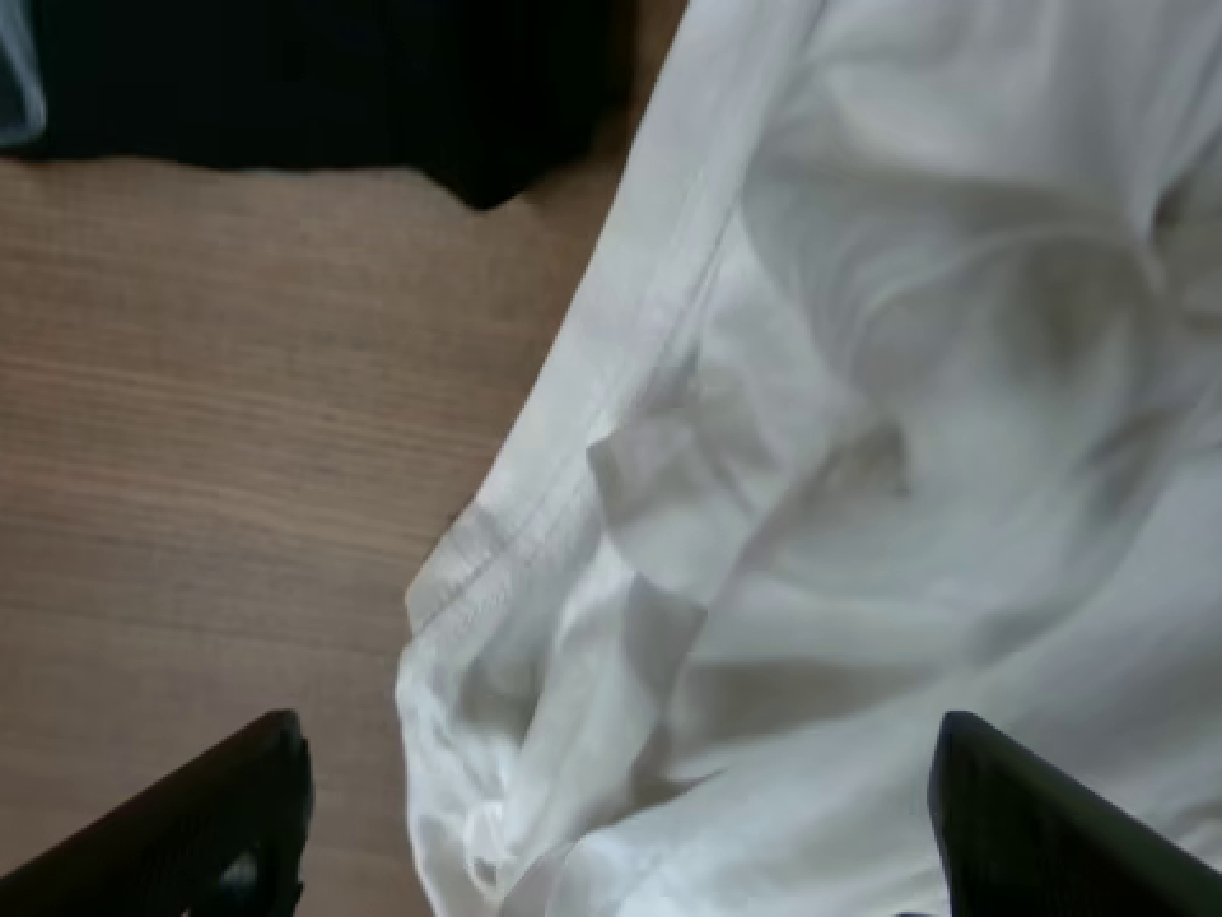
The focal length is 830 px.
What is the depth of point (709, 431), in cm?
14.1
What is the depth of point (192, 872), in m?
0.072
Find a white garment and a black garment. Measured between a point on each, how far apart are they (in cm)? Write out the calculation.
White garment: at (922, 472), depth ≈ 13.1 cm
Black garment: at (454, 87), depth ≈ 11.2 cm
Gap across the image ≈ 8.8 cm
Depth gap = 13.1 - 11.2 = 1.9 cm
Total distance = √(gap across the image² + depth gap²) = √(8.8² + 1.9²) = 9.0 cm
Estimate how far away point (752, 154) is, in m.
0.132
